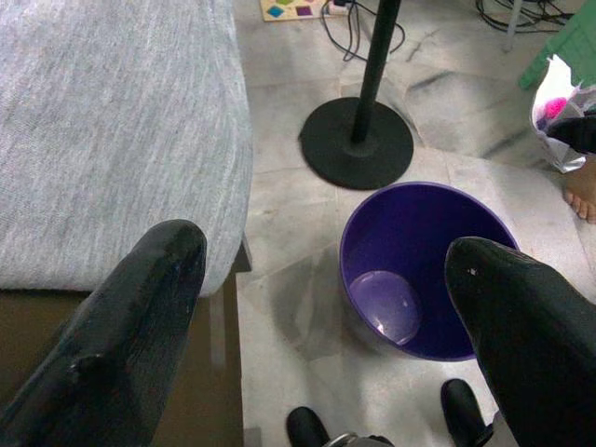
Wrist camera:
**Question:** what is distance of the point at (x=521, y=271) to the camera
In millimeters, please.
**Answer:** 76

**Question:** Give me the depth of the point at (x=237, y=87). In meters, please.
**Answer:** 0.189

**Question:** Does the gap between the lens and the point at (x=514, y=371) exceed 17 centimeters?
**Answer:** no

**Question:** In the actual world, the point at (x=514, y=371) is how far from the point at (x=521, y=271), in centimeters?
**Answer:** 1.9

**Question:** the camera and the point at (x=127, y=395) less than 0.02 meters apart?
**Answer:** no

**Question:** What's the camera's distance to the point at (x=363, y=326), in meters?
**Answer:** 0.504

